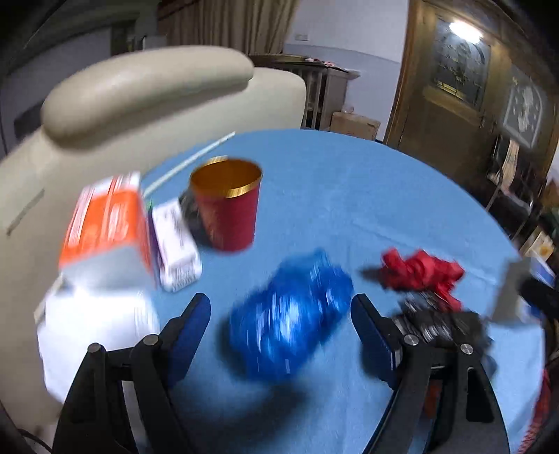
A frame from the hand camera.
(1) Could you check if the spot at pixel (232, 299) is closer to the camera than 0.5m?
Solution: yep
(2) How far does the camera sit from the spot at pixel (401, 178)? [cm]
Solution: Depth: 39.8cm.
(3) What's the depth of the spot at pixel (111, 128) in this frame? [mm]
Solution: Its depth is about 246mm.
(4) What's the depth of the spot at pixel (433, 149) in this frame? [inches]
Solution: That's 71.2in.
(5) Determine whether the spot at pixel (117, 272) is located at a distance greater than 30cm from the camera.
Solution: nope
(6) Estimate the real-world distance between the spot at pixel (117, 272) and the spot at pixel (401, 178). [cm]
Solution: I get 50.4cm.
